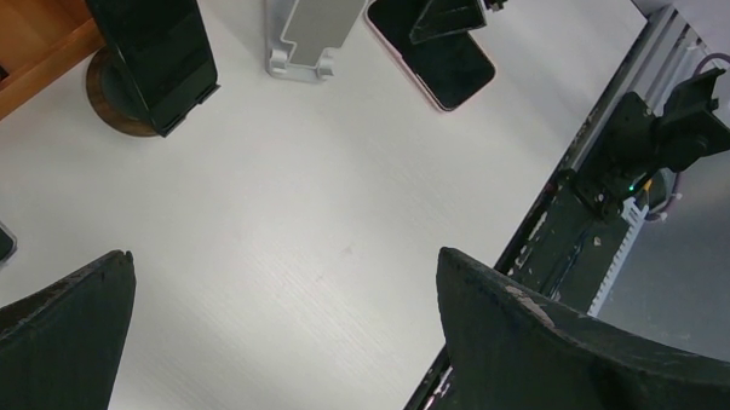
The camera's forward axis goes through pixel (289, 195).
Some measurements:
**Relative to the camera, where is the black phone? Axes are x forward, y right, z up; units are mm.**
[353, -94, 119]

